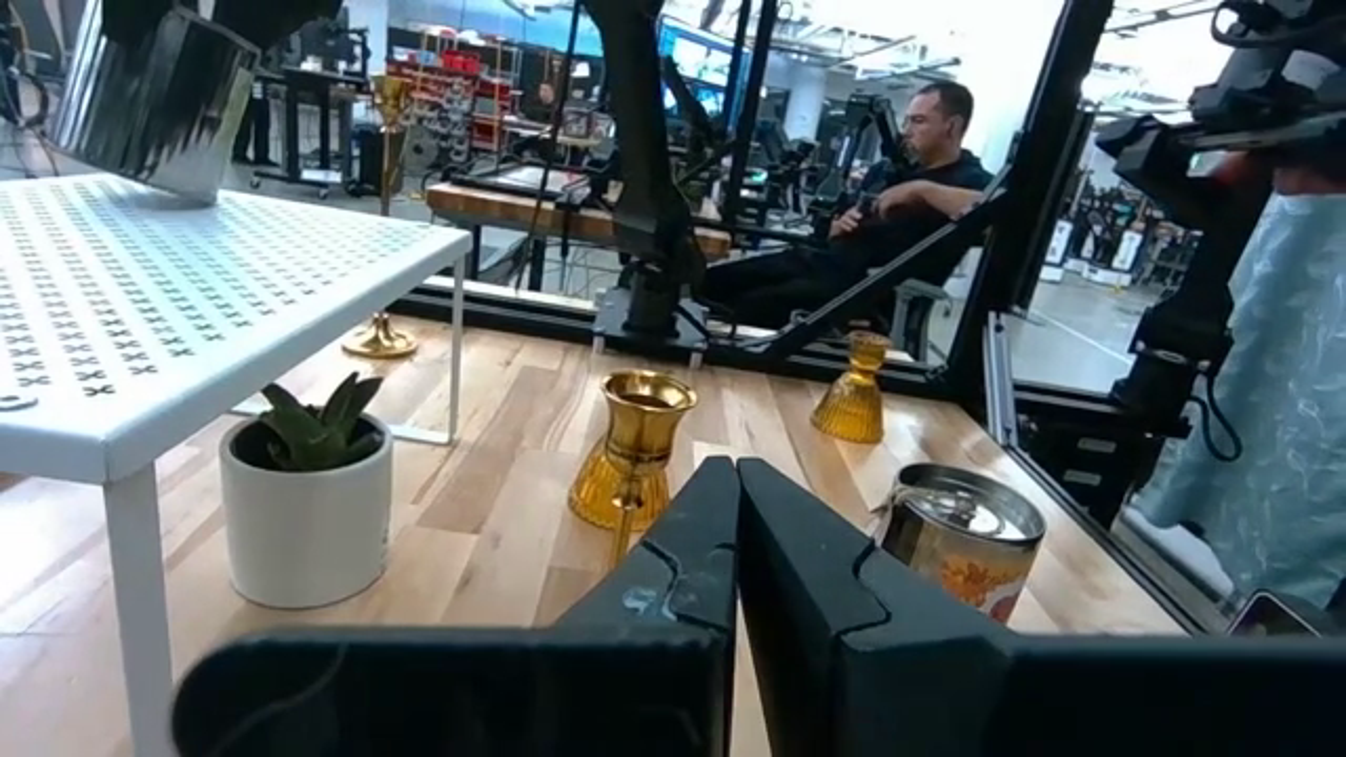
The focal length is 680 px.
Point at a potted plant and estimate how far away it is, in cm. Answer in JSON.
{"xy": [306, 459], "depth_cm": 32.6}
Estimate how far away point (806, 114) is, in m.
3.293
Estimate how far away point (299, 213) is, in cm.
42.5
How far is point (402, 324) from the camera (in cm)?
71.5
